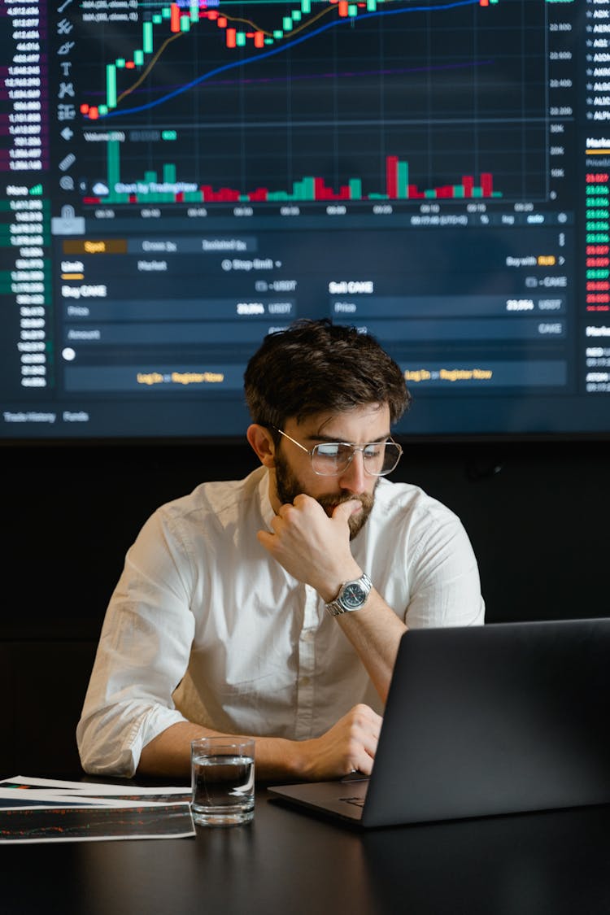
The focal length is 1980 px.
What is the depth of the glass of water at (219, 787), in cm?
255.2
